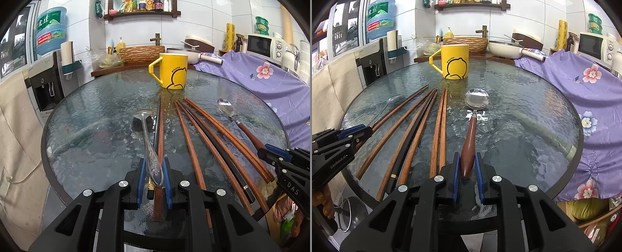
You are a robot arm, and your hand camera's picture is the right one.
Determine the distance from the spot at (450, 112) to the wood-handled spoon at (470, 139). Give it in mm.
80
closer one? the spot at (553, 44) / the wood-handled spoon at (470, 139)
wood-handled spoon at (470, 139)
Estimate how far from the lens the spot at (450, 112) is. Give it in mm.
207
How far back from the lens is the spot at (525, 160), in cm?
13.2
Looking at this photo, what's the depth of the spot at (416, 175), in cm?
11.5
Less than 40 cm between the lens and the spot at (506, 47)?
No
